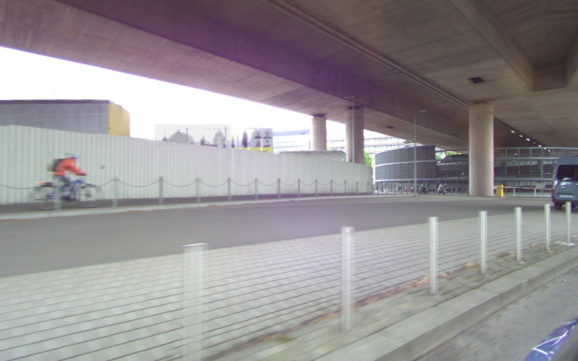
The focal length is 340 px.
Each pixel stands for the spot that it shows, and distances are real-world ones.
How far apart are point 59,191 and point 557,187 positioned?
20986mm

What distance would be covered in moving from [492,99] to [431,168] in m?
16.9

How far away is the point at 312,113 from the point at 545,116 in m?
27.4

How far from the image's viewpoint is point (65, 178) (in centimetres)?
972

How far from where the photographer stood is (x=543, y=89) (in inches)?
1216

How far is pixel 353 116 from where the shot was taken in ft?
100

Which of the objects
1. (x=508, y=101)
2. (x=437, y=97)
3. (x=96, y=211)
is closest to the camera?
(x=96, y=211)

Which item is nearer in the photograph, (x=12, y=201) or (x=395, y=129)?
(x=12, y=201)

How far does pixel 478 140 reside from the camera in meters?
33.5

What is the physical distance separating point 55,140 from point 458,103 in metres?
47.2

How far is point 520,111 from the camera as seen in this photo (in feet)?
129

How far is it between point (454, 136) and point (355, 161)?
34.7 metres

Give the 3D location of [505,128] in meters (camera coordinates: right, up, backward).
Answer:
(39.77, 9.17, -65.34)

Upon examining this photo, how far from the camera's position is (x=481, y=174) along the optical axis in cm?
3337

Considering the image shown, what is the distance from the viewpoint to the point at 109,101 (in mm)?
15363

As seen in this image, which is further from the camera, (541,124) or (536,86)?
(541,124)

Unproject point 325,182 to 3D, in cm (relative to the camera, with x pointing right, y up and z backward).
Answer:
(268, -15, -2589)

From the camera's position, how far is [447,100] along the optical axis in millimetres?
45067

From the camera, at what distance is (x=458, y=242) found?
7861 millimetres

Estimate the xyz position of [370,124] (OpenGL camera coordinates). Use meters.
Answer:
(11.09, 7.27, -47.17)

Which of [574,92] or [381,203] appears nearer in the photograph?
[381,203]

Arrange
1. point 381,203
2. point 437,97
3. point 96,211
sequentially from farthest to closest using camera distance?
1. point 437,97
2. point 381,203
3. point 96,211

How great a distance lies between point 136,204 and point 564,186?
62.4ft
